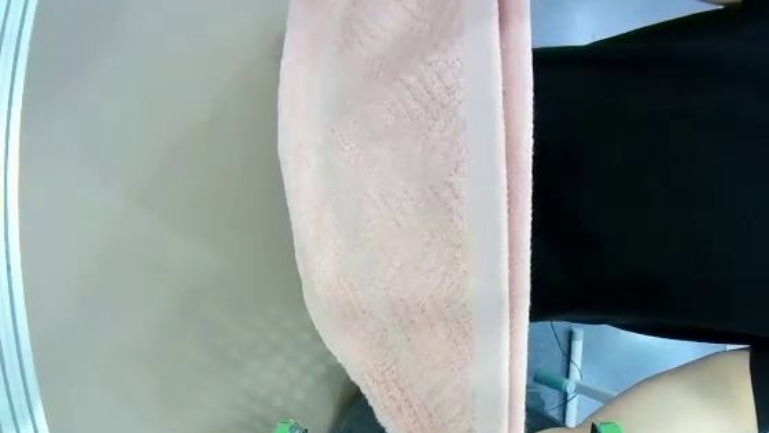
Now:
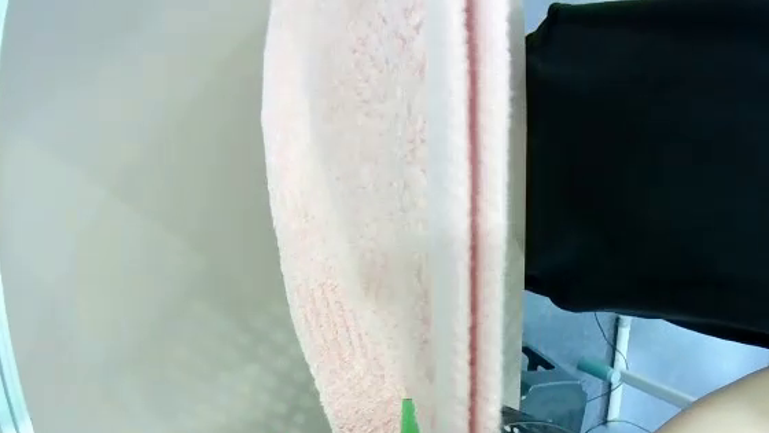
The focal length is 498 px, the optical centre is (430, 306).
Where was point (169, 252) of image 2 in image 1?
[183, 258]
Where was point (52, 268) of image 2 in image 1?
[74, 270]
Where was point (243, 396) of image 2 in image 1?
[246, 389]
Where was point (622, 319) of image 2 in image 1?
[575, 332]
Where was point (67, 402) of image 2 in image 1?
[83, 396]
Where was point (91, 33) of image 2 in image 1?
[114, 56]
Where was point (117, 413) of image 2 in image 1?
[130, 406]
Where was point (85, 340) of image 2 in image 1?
[103, 337]
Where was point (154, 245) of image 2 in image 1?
[169, 251]
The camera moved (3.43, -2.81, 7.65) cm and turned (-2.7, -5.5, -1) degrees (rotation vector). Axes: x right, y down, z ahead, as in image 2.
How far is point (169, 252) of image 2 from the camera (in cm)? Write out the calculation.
Same point in image 1: (183, 258)
Lens distortion: too large to triangulate
Depth: about 43.5 cm
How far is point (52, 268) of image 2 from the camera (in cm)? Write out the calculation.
Same point in image 1: (74, 270)
Lens distortion: too large to triangulate
Depth: about 38.1 cm
